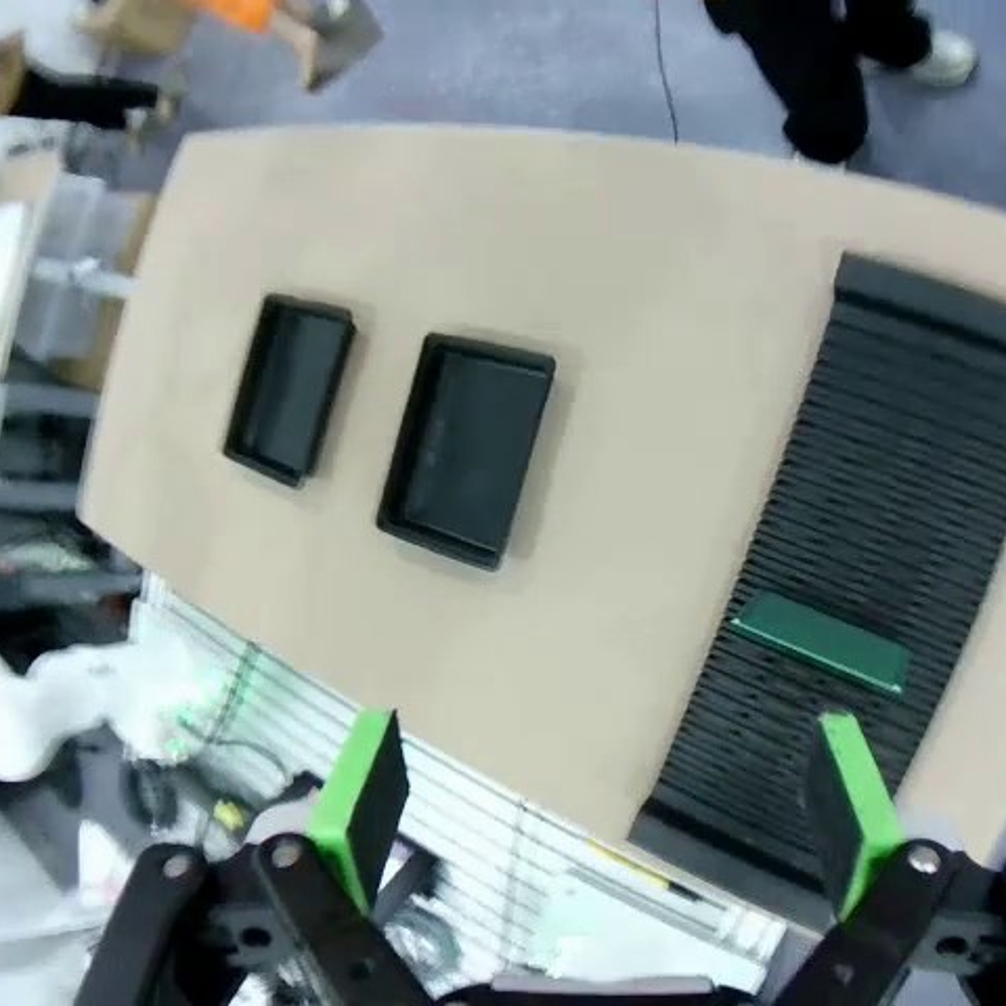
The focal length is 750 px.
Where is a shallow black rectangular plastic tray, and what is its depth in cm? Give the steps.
Pixel: (476, 392)
Edge pixels: (435, 550), (493, 344)
Size in the image = sqrt((493 - 435)**2 + (550 - 344)**2) = 214 px
Real size ~ 18.9 cm
Distance = focal length * real size / size in the image = 750 * 18.9 / 214 = 66.2 cm
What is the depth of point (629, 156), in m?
0.618
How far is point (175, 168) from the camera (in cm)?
87.8
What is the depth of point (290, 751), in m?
0.943
